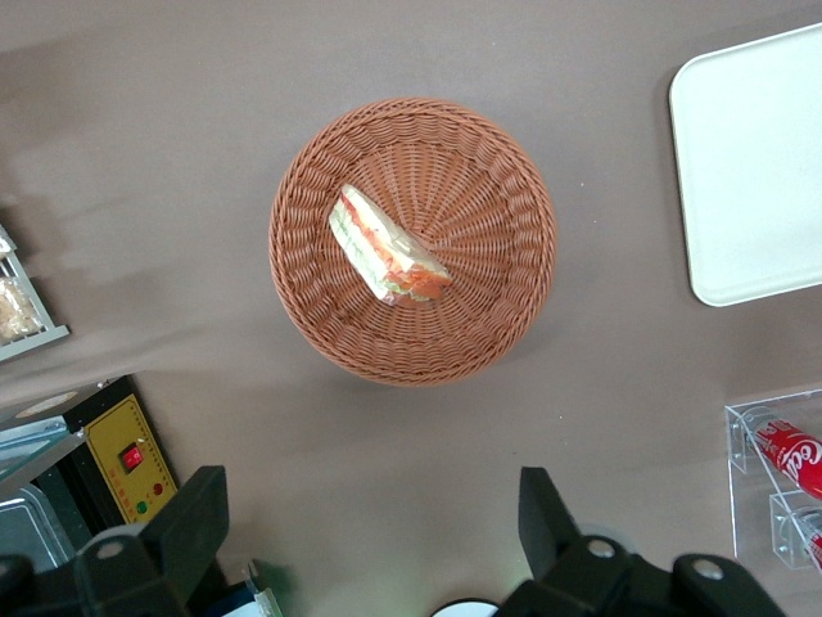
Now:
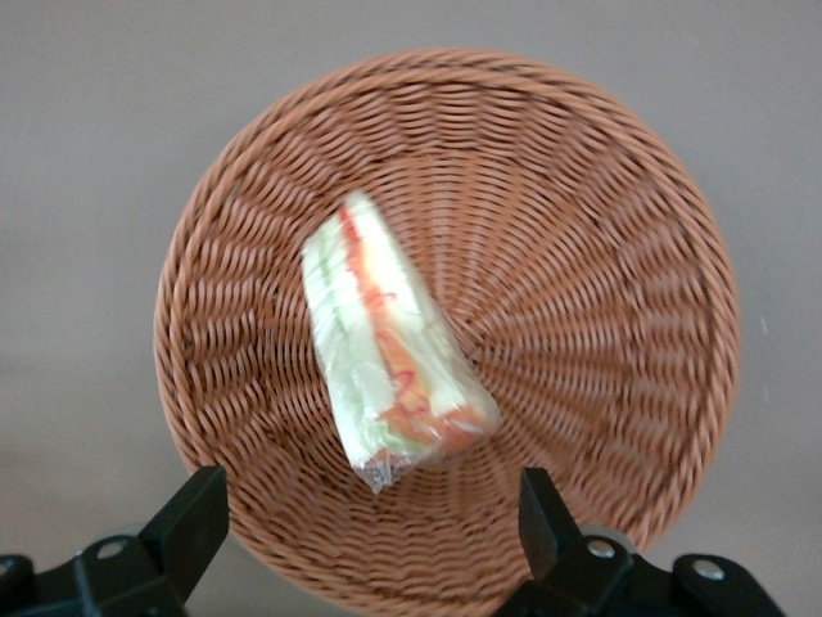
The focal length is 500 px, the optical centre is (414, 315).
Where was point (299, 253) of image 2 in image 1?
[328, 224]
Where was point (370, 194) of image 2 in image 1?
[353, 183]
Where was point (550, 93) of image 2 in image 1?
[420, 111]
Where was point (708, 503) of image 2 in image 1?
[580, 288]
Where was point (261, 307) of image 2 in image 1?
[317, 257]
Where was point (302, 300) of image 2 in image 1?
[336, 247]
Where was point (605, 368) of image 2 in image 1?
[499, 234]
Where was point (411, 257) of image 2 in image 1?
[383, 208]
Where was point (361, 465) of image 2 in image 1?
[382, 298]
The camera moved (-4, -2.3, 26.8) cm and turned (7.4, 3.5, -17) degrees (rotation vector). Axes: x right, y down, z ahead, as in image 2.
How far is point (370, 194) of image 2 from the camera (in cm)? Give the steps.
Match in image 1: (353, 183)
Lens distortion: small
Corrected for the turn = (353, 183) rotated by (-7.4, -3.5, 17) degrees = (355, 232)
Shift in y = 232 - 194 = 38 px
Pixels from centre = 232 - 315 = -83 px
Depth = (focal length · move down - pixels from centre · move ahead) / shift = (500 · (-2.3) - (-83) · 26.8) / 38 = (-1150 - (-2224.4)) / 38 = 1074.4 / 38 = 28.3 cm
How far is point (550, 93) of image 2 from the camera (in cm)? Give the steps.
Match in image 1: (420, 111)
Lens distortion: small
Corrected for the turn = (420, 111) rotated by (-7.4, -3.5, 17) degrees = (438, 188)
Shift in x = 438 - 550 = -112 px
Pixels from centre = 438 - 414 = 24 px
Depth = (focal length · move right - pixels from centre · move ahead) / shift = (500 · (-4) - 24 · 26.8) / (-112) = (-2000 - 643.2) / (-112) = -2643.2 / (-112) = 23.6 cm
